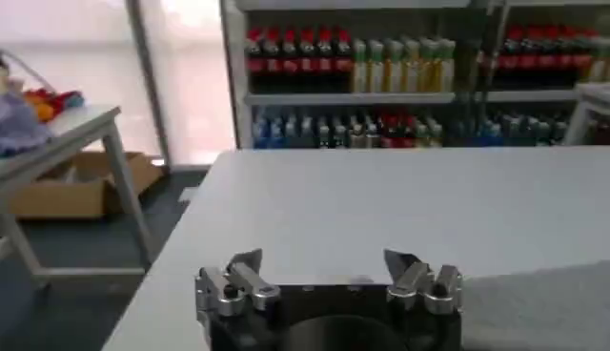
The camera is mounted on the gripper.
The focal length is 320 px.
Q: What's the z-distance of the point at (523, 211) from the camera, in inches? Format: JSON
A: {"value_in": 17.1}
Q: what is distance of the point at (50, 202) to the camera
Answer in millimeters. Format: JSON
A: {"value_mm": 1649}
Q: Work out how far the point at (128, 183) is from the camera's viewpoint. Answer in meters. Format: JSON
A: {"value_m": 1.063}
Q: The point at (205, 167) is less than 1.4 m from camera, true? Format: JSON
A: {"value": false}
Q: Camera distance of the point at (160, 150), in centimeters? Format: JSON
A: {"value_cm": 206.0}
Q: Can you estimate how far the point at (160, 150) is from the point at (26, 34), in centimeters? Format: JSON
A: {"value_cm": 92.0}
